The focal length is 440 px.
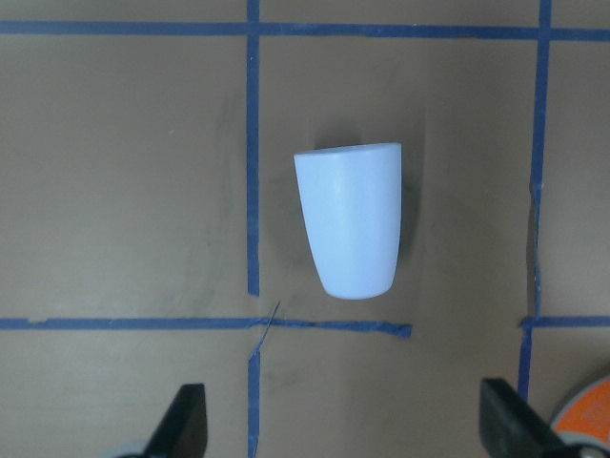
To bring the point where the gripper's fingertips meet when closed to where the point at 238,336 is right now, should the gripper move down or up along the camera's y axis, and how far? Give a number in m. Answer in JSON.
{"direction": "down", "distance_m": 0.033}

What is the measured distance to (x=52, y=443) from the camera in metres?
0.385

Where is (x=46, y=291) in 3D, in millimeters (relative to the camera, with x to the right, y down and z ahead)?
(-218, 51, 370)

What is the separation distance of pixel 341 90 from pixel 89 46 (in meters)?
0.203

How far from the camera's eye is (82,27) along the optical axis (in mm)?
347

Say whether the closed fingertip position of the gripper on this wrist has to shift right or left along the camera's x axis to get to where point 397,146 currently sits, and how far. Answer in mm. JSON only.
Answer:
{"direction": "right", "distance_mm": 51}

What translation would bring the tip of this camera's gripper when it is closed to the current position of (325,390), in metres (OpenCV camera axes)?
(0.005, 0.082, 0.225)

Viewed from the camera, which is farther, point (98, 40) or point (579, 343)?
point (579, 343)

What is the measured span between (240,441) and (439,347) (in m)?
0.193

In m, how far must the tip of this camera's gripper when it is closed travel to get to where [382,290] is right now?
0.172

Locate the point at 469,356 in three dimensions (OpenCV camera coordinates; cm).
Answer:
(14.2, 10.9, 38.5)

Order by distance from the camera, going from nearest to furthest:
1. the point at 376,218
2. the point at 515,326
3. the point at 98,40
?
the point at 376,218 < the point at 98,40 < the point at 515,326

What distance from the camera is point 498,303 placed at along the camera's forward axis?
38.0 cm

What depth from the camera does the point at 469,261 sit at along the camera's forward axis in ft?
1.234

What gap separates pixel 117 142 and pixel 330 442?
313 millimetres

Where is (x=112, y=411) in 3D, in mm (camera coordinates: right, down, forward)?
(-168, 157, 383)

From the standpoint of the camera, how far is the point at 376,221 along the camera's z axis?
0.305 meters

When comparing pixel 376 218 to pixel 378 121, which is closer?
pixel 376 218

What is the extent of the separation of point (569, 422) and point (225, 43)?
422 mm

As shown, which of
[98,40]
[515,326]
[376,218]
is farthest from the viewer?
[515,326]

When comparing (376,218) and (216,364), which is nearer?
(376,218)

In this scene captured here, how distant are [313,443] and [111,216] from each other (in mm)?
261

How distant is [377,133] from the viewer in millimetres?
362

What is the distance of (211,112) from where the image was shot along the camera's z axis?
35.7 centimetres

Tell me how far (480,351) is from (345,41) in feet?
0.935

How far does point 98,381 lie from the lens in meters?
0.380

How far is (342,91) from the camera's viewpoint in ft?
1.173
